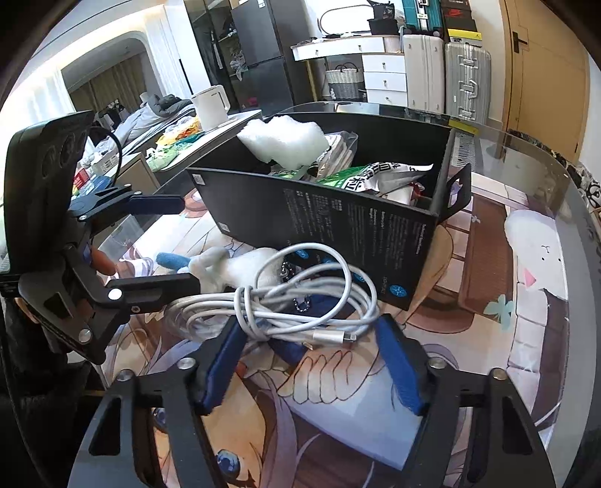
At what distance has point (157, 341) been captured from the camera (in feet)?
0.466

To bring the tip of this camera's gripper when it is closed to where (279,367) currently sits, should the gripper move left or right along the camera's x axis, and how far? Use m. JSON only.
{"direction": "left", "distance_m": 0.020}

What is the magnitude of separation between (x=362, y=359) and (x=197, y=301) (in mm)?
94

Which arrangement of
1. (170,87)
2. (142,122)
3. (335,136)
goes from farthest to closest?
(170,87), (142,122), (335,136)

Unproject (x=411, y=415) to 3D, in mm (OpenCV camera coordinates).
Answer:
(51, 80, 90)

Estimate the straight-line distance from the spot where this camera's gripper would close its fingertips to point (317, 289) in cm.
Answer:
2.0

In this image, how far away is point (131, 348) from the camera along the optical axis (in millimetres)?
140

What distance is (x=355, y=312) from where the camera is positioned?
0.132 meters

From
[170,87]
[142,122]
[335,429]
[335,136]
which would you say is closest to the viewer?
[335,429]

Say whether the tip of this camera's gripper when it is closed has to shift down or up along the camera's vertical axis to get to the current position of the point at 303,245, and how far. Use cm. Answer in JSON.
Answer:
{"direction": "up", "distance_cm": 4.5}

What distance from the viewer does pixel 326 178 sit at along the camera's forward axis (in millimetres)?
153

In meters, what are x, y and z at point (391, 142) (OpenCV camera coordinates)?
(0.067, -0.099, 0.168)

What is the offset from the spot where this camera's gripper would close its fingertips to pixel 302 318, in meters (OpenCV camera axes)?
(-0.006, -0.009, -0.021)

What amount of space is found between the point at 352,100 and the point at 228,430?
2.215 metres

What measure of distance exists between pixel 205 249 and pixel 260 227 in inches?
3.17

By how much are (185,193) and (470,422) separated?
0.407 metres

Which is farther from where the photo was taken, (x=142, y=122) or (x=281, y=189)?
(x=142, y=122)

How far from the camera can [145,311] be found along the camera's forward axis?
94 millimetres

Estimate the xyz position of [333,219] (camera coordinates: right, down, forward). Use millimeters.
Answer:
(10, -19, 106)

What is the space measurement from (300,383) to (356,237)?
0.083 meters

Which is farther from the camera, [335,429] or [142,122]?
[142,122]

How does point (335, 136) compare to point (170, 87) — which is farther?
point (170, 87)

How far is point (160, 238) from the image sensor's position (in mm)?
229

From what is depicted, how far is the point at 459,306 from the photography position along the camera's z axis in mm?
122

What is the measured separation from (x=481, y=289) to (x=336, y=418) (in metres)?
0.123

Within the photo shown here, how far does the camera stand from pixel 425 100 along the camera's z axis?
127.5cm

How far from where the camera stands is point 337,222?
10.6 cm
